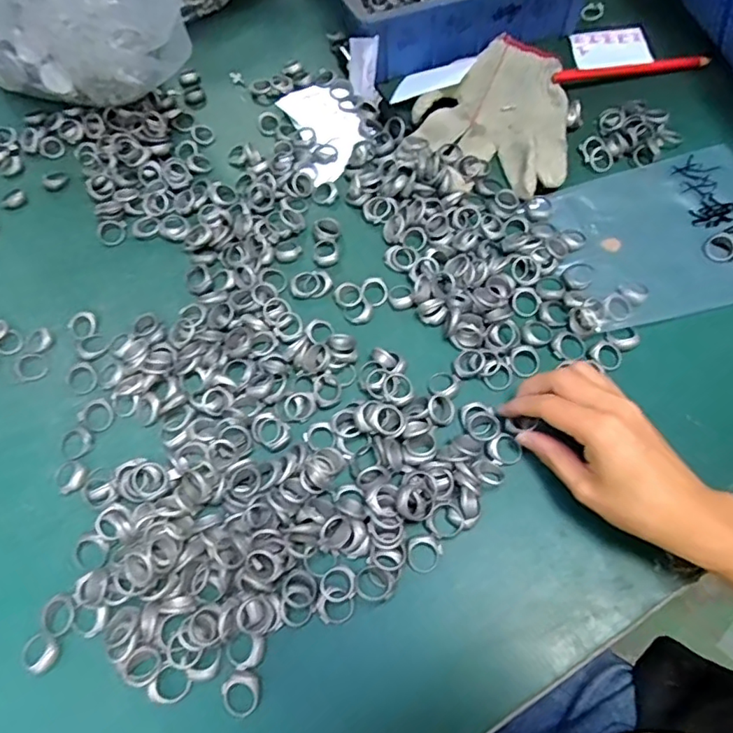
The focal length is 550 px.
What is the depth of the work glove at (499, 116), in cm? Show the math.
Endpoints: (516, 40), (516, 195)
Actual size ≈ 14.3 cm
Size in pixels = 195 - 40 = 155 px
Depth = focal length * actual size / size in pixels = 550 * 14.3 / 155 = 50.7 cm
